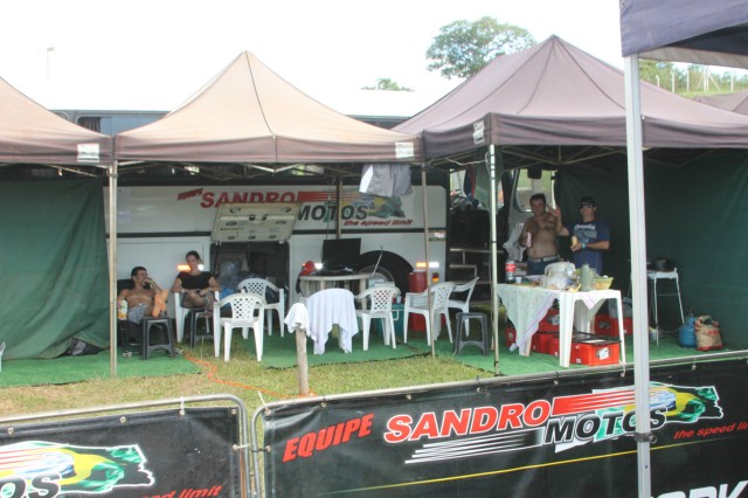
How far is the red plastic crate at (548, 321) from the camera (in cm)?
783.2
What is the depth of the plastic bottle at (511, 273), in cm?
780.5
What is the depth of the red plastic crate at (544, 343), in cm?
785.9
